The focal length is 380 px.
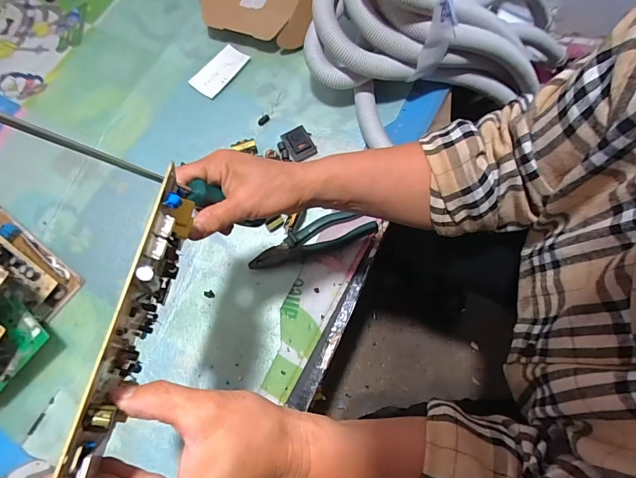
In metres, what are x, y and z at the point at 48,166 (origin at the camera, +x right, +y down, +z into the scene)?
(-0.442, -0.118, 0.627)

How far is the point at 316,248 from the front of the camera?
572mm

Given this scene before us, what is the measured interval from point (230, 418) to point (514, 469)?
0.652 feet

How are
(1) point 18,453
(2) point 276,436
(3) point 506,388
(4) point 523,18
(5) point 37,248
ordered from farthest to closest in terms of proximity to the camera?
(4) point 523,18 > (3) point 506,388 > (5) point 37,248 > (1) point 18,453 > (2) point 276,436

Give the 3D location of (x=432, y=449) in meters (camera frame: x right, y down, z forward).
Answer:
(0.080, 0.147, 0.268)

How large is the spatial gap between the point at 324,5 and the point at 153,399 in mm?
566

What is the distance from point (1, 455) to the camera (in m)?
0.513

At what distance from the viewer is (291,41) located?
688 mm

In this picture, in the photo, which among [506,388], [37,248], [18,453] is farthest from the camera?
[506,388]

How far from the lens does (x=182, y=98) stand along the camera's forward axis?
2.194 feet

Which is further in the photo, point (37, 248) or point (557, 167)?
point (37, 248)

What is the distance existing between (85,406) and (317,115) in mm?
556

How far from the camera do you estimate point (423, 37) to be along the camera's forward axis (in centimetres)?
54.4

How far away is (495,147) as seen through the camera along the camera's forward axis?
0.342 meters

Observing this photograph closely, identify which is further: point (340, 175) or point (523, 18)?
point (523, 18)

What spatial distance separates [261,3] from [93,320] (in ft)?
1.918

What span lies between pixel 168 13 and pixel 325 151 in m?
0.414

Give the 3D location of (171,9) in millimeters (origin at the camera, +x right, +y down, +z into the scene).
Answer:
(-275, -431, 719)

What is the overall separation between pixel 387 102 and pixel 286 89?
0.174 meters

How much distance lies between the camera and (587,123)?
268 mm

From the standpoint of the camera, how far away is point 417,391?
2.539 ft

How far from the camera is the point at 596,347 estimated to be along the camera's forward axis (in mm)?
261

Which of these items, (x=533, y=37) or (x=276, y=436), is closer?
(x=276, y=436)
